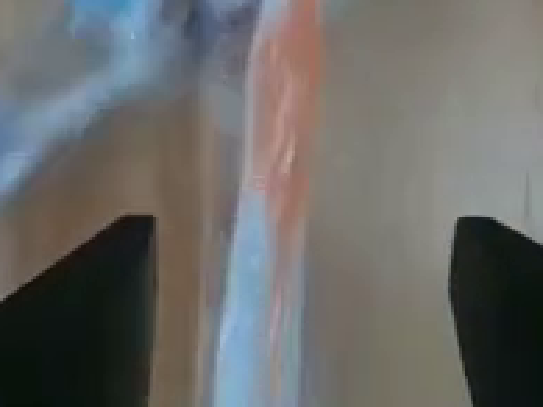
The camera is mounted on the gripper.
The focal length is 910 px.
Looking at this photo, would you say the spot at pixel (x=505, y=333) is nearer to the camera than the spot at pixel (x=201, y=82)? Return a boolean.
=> True
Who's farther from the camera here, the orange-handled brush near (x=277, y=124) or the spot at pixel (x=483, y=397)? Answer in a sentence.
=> The orange-handled brush near (x=277, y=124) lies farther out.
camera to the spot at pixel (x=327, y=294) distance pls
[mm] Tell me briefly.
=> 156 mm, roughly.
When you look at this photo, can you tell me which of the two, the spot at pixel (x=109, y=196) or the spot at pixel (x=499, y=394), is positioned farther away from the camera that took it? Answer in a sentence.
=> The spot at pixel (x=109, y=196) is further away.
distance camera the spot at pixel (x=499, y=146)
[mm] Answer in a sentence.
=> It's 158 mm away.
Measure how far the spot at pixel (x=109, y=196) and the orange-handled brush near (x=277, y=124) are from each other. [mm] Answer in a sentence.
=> The distance is about 32 mm.
